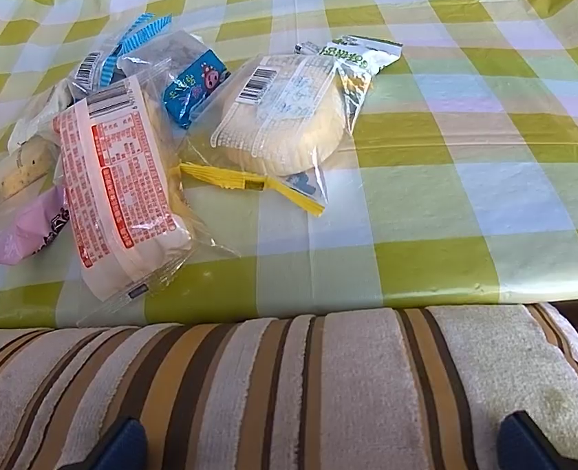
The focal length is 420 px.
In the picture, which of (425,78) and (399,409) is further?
(425,78)

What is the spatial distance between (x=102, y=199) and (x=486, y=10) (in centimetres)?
41.5

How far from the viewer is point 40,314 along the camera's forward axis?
0.676ft

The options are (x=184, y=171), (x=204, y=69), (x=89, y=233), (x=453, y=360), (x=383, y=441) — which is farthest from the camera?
(x=204, y=69)

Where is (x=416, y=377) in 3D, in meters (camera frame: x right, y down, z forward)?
(0.038, 0.042, 0.117)

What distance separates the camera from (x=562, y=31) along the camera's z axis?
33.0 centimetres

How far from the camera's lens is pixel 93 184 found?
0.176 m

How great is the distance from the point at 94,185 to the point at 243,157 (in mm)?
77

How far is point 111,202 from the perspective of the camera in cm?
17.4

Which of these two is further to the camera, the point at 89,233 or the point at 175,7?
the point at 175,7

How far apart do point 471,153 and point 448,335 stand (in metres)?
0.143

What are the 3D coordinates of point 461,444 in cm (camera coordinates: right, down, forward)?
(4.5, 5.4, 9.5)

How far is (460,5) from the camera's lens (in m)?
0.385

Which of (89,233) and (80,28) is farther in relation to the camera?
(80,28)

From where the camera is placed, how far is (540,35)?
338mm

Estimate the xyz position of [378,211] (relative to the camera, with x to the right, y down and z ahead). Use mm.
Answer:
(46, -13, 215)

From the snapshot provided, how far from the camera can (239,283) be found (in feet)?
0.650

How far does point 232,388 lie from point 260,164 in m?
0.125

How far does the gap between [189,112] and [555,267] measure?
24.7cm

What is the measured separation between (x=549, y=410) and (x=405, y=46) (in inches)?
12.84

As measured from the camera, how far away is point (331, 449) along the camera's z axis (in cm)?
9.7

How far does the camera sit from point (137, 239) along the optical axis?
0.173 m

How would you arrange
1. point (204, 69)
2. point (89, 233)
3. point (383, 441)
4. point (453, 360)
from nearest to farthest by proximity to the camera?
point (383, 441) → point (453, 360) → point (89, 233) → point (204, 69)
